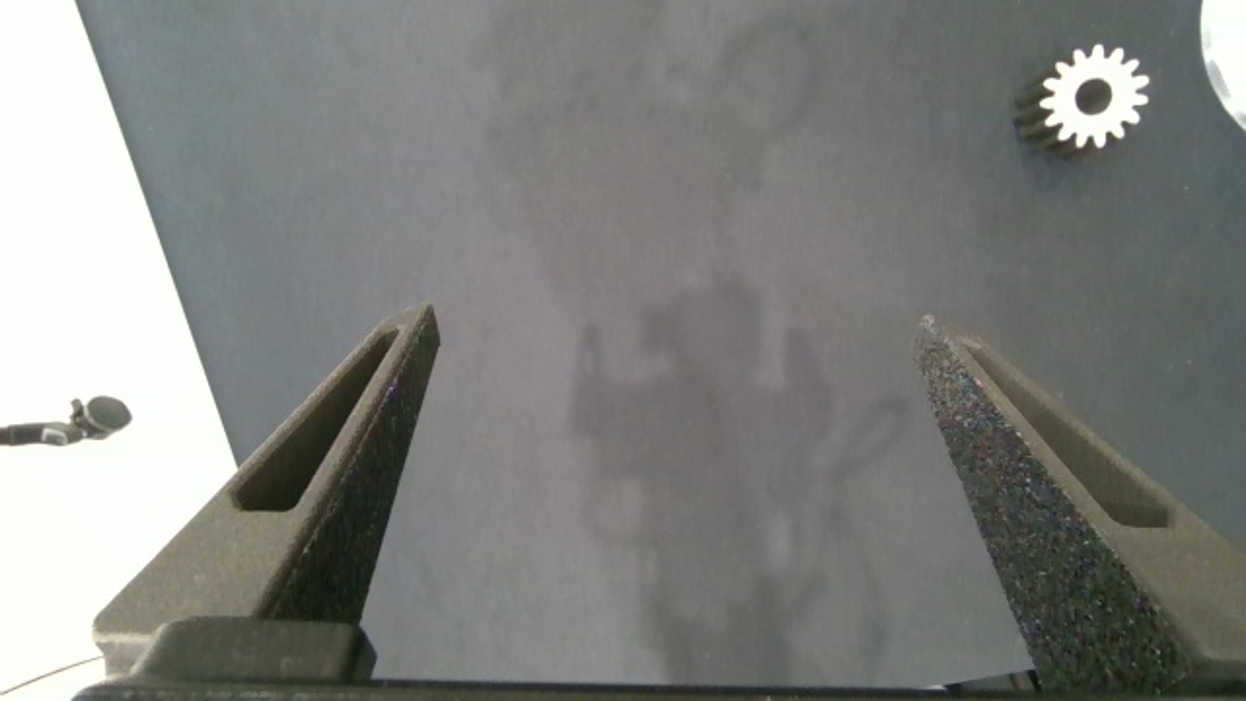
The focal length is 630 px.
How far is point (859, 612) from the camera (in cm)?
33.5
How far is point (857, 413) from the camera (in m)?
0.322
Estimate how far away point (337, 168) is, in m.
0.335
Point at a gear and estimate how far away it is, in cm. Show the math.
Pixel: (1079, 108)
Opposite edges: (1055, 73), (1118, 139)
Size in pixels = sqrt((1118 - 1055)^2 + (139 - 73)^2) = 91 px
True size ≈ 4.0 cm
Depth = focal length * true size / size in pixels = 630 * 4.0 / 91 = 27.7 cm
